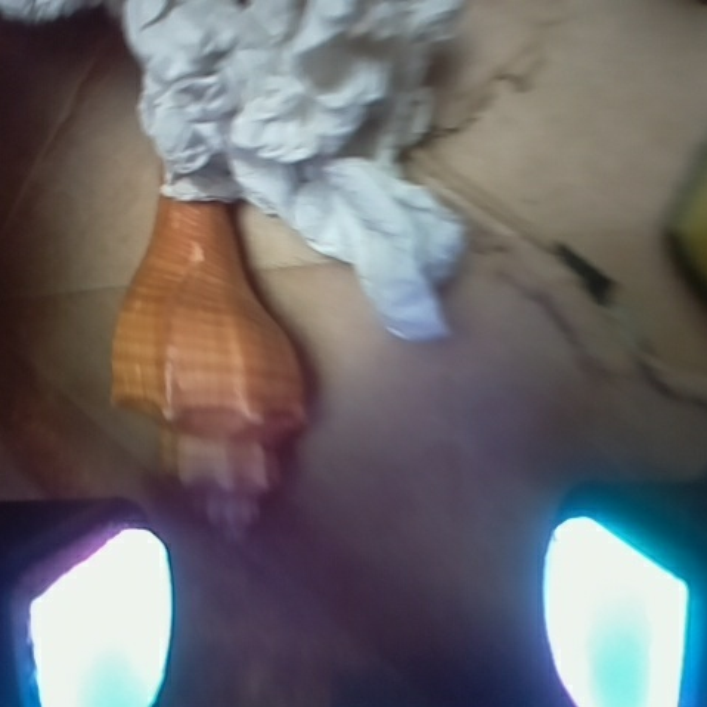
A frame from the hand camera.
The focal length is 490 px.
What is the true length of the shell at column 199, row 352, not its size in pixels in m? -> Roughly 0.047 metres.
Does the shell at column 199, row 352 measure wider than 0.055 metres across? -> No
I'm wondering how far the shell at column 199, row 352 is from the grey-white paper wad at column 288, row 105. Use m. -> Approximately 0.039 metres.
